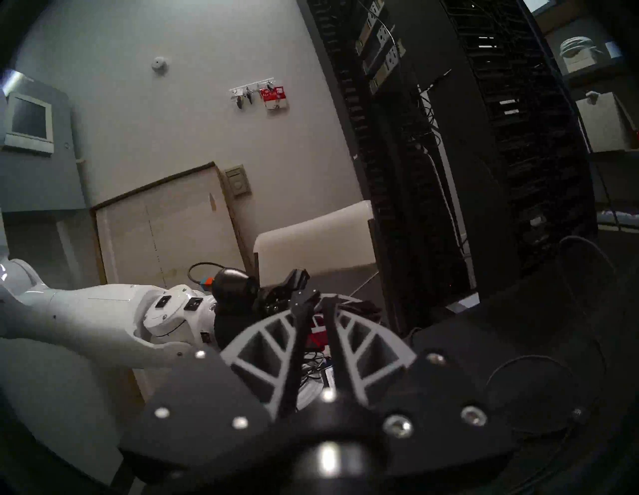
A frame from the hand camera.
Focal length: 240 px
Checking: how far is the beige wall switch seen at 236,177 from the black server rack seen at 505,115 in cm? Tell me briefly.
About 97.6cm apart.
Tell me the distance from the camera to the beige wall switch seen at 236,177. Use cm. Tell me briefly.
Around 105.9cm.
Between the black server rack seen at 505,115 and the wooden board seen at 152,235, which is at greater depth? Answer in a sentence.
The wooden board is further away.
